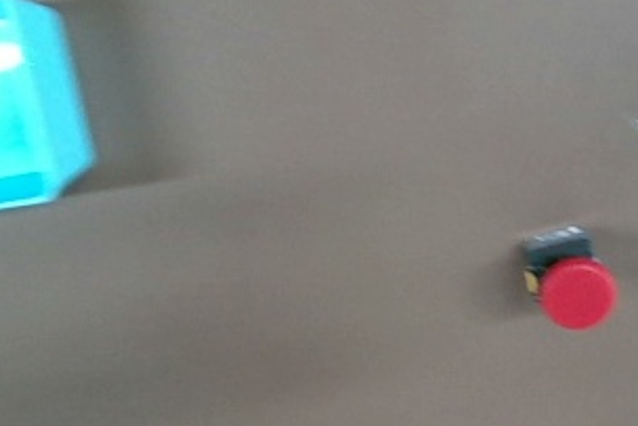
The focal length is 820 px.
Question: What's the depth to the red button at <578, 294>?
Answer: The depth is 426 millimeters.

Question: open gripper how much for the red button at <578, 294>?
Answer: It's about 40 millimeters across.

